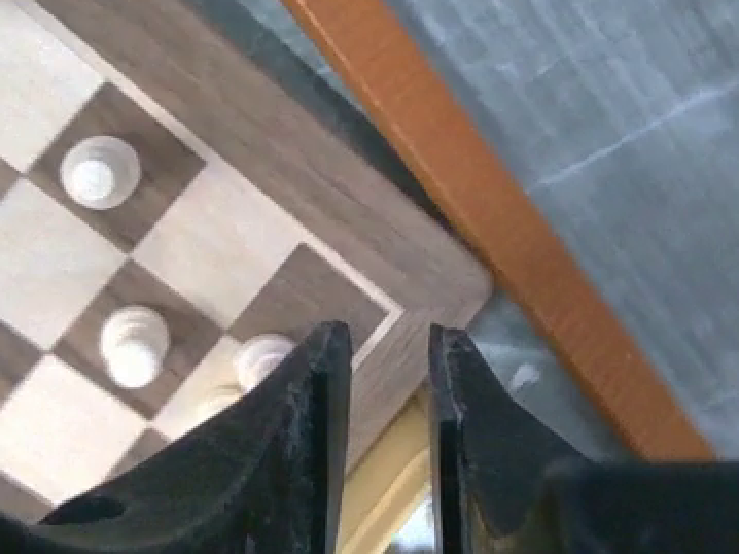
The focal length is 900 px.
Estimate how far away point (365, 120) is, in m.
0.256
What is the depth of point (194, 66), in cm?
21.7
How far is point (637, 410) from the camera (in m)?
0.268
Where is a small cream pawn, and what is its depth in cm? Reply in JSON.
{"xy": [132, 338], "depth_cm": 21.1}
